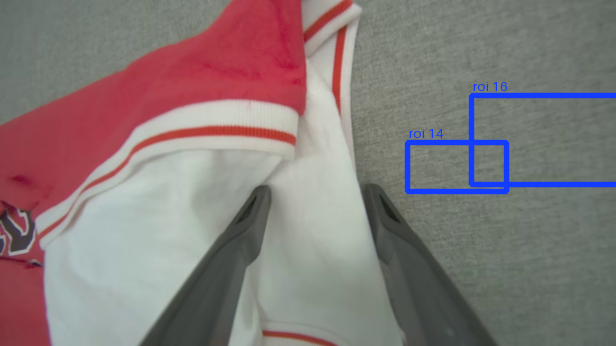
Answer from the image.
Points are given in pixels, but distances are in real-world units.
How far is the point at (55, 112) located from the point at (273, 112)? 152 mm.
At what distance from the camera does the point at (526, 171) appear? 84 mm.
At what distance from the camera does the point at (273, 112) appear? 83 mm.
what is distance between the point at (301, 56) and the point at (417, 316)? 92 mm.
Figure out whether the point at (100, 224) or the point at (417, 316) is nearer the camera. The point at (417, 316).
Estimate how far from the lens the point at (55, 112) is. 137 mm.
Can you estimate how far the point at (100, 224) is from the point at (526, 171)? 190 mm.
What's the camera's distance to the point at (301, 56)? 90 mm.
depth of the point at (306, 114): 95 mm.
